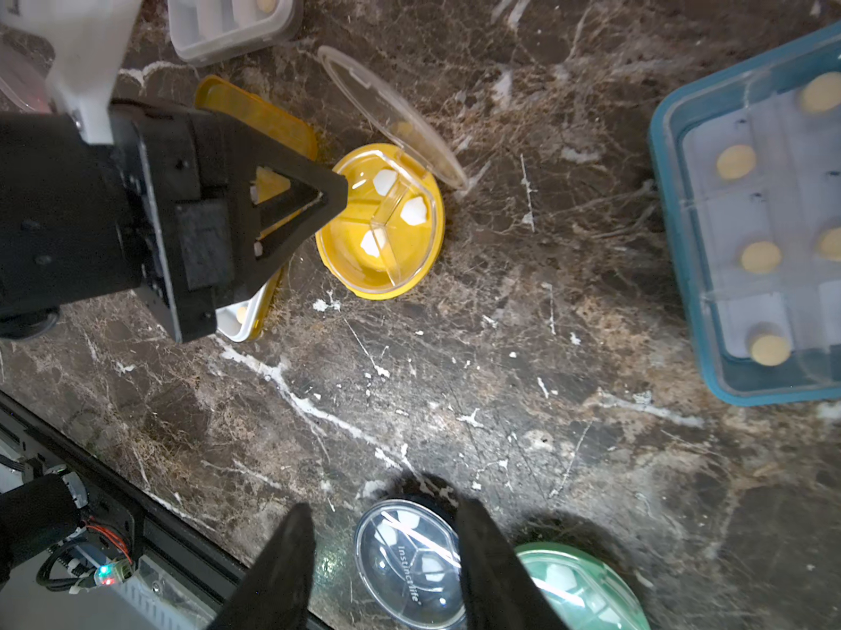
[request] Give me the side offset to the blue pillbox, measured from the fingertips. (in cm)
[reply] Just about 14.6 cm right.
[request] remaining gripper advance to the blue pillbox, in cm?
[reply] About 7.2 cm.
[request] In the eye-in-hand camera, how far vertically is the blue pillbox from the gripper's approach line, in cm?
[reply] 5.9 cm up in the tool frame.
